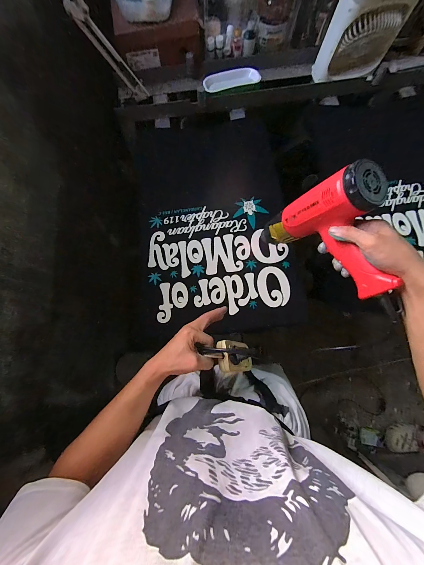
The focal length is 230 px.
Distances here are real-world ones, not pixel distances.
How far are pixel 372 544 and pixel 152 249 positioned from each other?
0.61 m

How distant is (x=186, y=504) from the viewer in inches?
8.34

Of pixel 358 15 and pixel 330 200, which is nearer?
pixel 330 200

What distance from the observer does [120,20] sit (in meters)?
0.70

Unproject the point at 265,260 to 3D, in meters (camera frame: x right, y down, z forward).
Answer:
(0.138, -0.057, 0.620)

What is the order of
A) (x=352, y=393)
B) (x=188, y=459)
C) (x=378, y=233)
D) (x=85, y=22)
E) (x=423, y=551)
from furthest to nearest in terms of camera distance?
(x=352, y=393) → (x=85, y=22) → (x=378, y=233) → (x=188, y=459) → (x=423, y=551)

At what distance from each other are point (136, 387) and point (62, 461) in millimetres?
138

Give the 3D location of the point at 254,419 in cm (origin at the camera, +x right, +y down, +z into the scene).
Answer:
(6.9, 22.7, 39.1)

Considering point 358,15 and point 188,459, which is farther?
point 358,15

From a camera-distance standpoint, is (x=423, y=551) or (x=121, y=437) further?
(x=121, y=437)

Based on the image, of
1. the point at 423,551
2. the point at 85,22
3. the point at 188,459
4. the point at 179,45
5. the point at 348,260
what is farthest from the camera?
the point at 179,45

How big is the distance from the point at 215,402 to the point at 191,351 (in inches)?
4.54

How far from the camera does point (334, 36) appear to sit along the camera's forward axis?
692 millimetres

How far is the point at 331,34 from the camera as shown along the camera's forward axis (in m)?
0.70

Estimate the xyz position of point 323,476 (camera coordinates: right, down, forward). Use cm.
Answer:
(12.2, 21.4, 26.3)

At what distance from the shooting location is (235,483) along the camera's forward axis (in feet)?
0.83

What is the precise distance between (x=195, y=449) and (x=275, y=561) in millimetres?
138

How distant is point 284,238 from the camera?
1.598ft

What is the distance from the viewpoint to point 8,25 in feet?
2.24

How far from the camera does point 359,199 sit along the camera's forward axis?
33.3 centimetres

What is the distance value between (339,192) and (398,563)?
372mm

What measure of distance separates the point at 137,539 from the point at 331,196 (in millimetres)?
437

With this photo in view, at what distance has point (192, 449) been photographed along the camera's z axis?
293 mm
